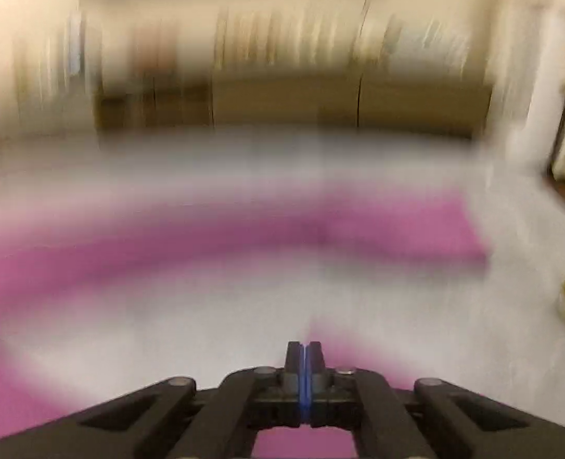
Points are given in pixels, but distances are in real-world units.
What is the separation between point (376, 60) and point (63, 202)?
138.3 cm

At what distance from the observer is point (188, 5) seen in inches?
58.33

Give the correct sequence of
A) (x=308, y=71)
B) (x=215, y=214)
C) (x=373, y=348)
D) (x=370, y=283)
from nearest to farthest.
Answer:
1. (x=373, y=348)
2. (x=370, y=283)
3. (x=215, y=214)
4. (x=308, y=71)

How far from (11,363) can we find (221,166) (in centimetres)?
37.3

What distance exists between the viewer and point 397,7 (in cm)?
150.1

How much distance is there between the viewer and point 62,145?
1464 mm

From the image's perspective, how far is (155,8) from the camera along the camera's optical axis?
1476mm

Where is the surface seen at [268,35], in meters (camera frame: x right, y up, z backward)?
(-0.073, 0.876, -1.584)

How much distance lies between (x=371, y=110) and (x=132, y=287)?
1304 mm

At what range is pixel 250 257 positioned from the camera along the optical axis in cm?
36.3

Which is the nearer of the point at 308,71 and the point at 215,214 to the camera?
the point at 215,214

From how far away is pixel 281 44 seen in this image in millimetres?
1610

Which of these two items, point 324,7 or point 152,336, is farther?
point 324,7

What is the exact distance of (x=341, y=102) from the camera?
141.2 centimetres

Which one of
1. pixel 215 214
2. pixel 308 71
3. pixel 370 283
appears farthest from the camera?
pixel 308 71

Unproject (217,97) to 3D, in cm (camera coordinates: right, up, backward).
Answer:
(-24.7, 50.1, -139.5)

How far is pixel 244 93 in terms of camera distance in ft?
4.558

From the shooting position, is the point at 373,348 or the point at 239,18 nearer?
the point at 373,348

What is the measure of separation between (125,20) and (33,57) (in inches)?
21.30

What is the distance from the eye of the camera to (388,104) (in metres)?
1.417

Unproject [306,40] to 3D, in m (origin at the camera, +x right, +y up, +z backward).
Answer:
(0.090, 0.792, -1.476)

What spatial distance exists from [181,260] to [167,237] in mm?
47

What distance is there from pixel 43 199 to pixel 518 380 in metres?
0.611
